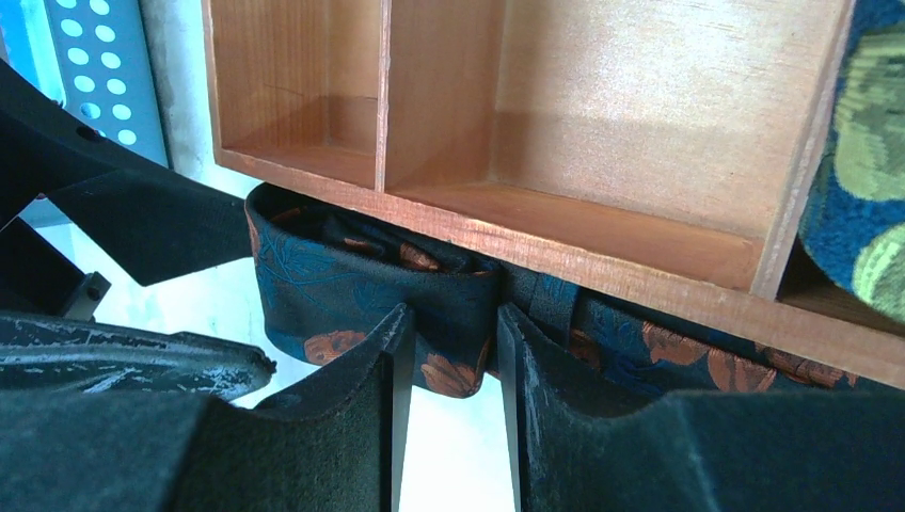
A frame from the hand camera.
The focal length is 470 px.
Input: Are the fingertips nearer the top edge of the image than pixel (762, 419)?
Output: Yes.
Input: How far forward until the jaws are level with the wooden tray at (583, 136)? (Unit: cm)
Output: Roughly 2.4 cm.
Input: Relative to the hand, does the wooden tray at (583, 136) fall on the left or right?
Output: Right.
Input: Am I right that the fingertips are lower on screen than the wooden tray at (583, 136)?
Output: Yes.
